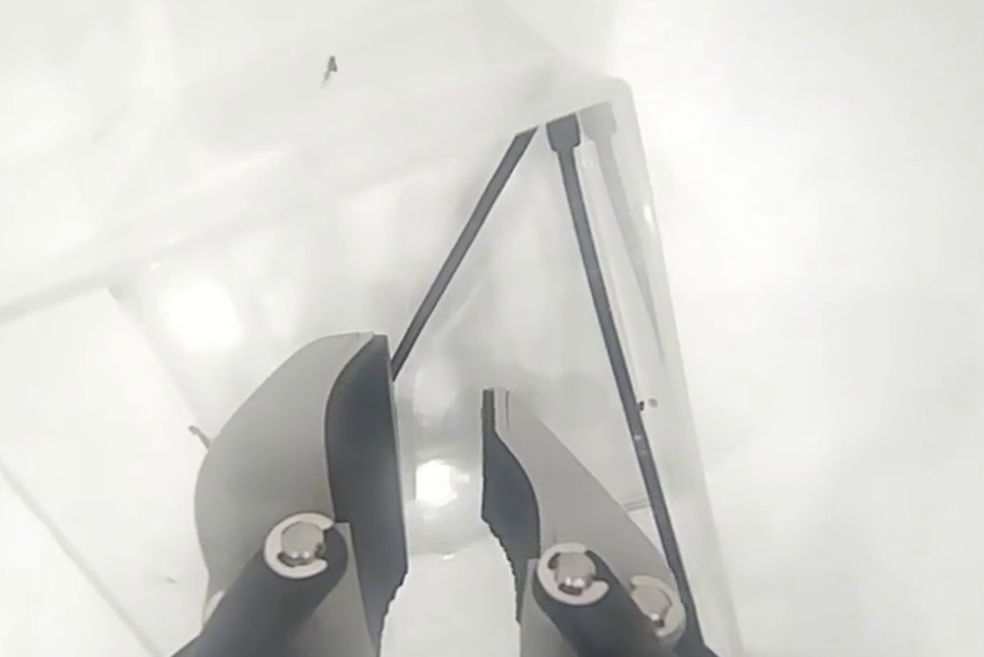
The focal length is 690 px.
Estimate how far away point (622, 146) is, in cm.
11.2
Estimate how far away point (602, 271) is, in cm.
12.3
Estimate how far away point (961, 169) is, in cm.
11.1
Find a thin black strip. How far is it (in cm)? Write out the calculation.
Position in the image: (491, 195)
Endpoints: (391, 368), (527, 129)
Apparent span = √((527 − 391)² + (368 − 129)²) = 275 px
Physical span ≈ 4.9 cm
Depth = focal length × physical span ÷ apparent span = 690 × 4.9 ÷ 275 = 12.3 cm
